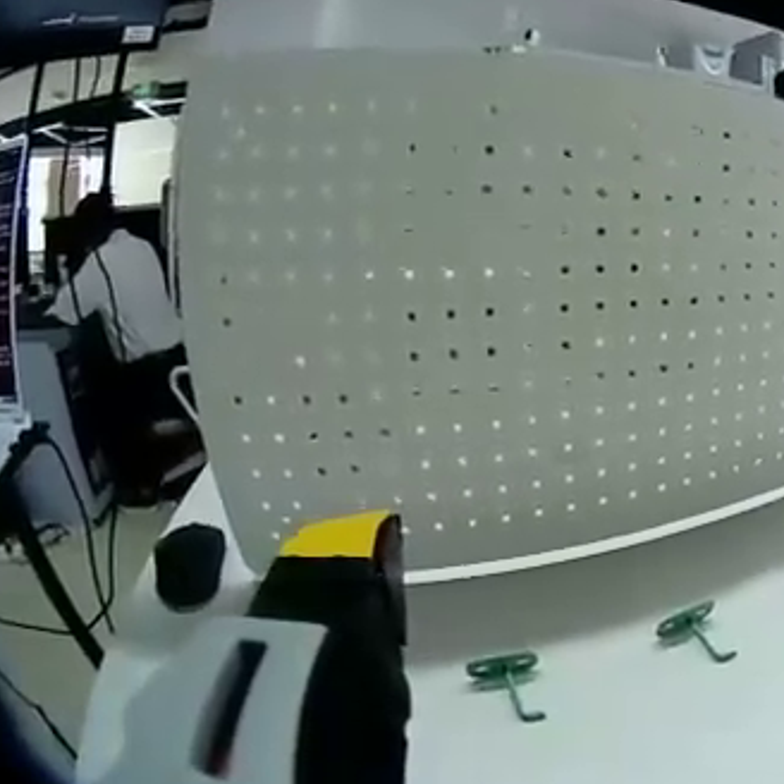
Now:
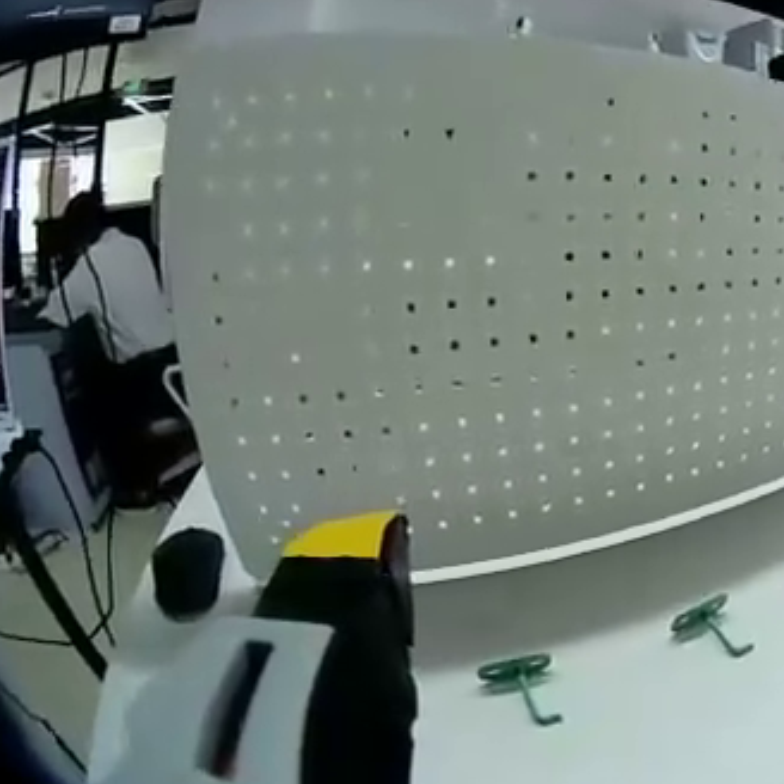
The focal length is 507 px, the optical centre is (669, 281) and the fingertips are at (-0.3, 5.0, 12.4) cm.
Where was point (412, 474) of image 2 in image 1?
[409, 476]
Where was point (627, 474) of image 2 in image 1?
[619, 482]
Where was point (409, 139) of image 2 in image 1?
[415, 153]
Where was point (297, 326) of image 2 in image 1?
[302, 330]
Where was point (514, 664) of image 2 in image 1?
[501, 661]
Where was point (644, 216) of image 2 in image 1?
[639, 231]
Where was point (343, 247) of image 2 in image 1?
[346, 256]
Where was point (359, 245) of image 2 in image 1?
[363, 254]
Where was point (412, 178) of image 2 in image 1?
[416, 190]
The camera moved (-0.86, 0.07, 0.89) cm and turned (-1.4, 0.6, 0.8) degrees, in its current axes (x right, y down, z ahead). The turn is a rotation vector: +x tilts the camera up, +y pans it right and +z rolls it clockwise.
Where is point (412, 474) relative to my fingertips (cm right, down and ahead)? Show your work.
Match in image 1: (409, 476)
Lens distortion: too large to triangulate
Depth ≈ 28.4 cm
Right of the camera ≈ -16.9 cm
Down from the camera ≈ 12.7 cm
From the fingertips = (right, down, depth) − fingertips = (-16.9, 12.7, 28.4) − (-0.3, 5.0, 12.4) = (-16.6, 7.7, 16.0) cm
Between the fingers? no
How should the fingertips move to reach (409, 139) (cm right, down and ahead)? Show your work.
Match in image 1: (415, 153)
Lens distortion: too large to triangulate
Depth ≈ 26.1 cm
Right of the camera ≈ -15.2 cm
Down from the camera ≈ -8.3 cm
From the fingertips = (right, down, depth) − fingertips = (-15.2, -8.3, 26.1) − (-0.3, 5.0, 12.4) = (-14.9, -13.3, 13.7) cm
Between the fingers? no
